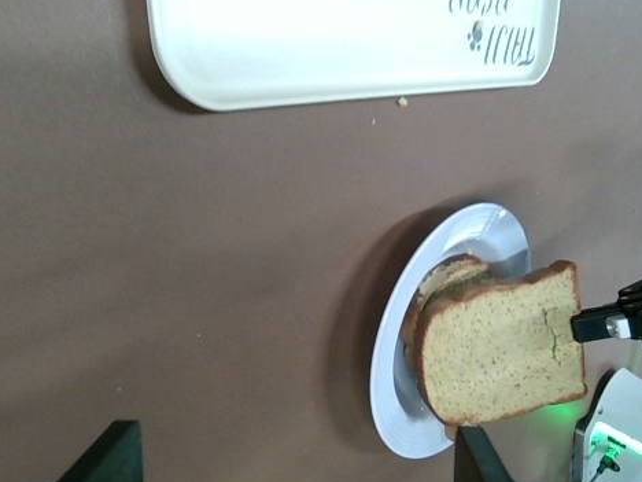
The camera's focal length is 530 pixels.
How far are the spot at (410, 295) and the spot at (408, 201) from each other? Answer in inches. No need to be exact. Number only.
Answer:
3
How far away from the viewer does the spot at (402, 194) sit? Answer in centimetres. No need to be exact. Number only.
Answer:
40
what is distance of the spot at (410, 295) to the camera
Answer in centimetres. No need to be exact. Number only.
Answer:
39
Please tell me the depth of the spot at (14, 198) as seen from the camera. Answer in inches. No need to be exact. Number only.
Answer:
9
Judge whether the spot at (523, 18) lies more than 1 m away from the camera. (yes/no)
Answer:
no
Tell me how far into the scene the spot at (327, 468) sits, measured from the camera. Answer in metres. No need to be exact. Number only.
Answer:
0.41
